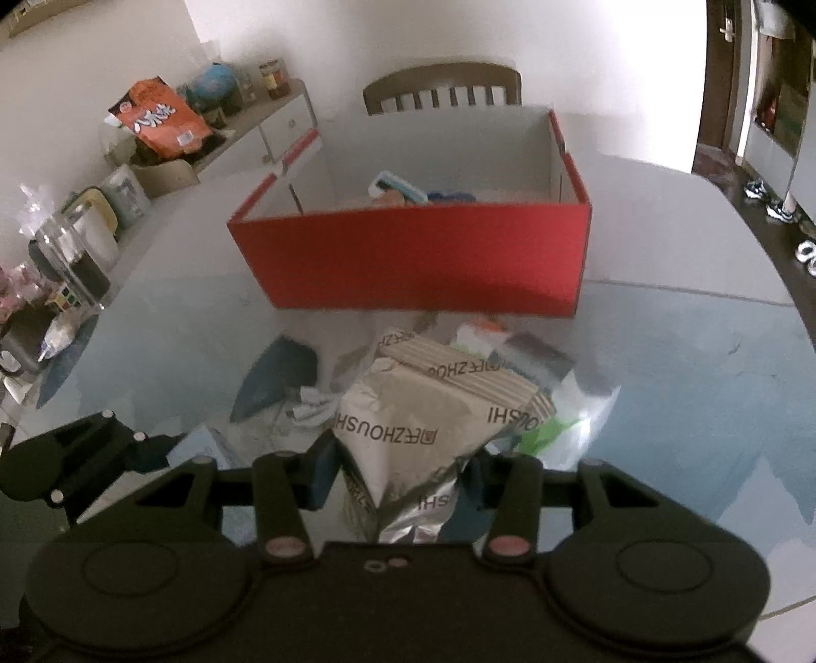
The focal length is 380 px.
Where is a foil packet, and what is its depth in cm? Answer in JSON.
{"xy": [429, 404], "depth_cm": 12.6}
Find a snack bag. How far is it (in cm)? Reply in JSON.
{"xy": [159, 118], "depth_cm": 59.1}
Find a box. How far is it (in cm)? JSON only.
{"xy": [511, 252], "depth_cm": 24.9}
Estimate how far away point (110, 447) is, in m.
0.145
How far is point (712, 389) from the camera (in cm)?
21.9
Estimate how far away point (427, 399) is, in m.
0.127
